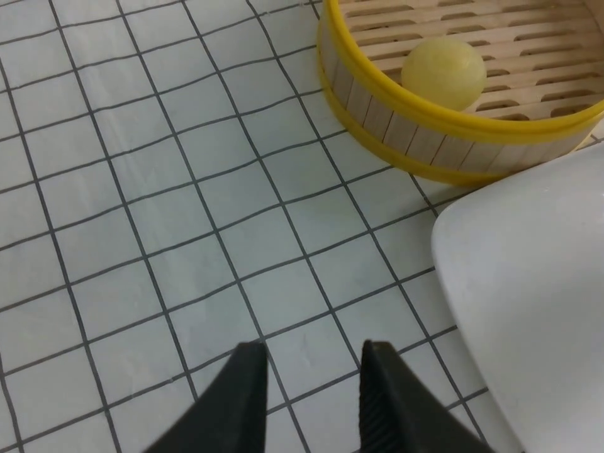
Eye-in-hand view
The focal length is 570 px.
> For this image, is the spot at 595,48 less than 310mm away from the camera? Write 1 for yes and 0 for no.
0
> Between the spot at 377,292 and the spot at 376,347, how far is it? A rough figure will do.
256mm
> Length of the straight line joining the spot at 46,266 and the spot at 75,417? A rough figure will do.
96mm
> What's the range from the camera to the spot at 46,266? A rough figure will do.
354mm
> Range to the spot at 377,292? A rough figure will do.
364mm
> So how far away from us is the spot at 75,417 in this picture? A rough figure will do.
317mm
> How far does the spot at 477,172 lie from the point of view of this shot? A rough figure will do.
390mm
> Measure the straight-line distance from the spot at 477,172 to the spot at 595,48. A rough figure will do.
147mm
